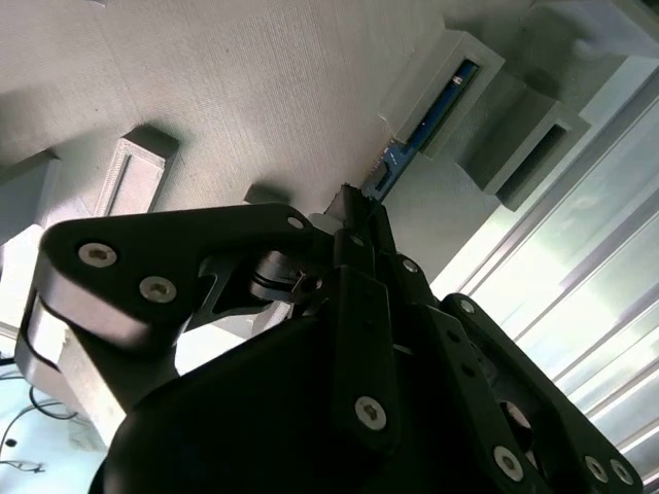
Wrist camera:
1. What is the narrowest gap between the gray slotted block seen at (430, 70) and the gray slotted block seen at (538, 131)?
2 cm
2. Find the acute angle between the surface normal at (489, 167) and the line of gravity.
90 deg
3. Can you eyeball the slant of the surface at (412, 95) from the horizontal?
88 deg
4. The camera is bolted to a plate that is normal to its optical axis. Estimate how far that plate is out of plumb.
58 deg
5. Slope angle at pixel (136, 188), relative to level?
1 deg
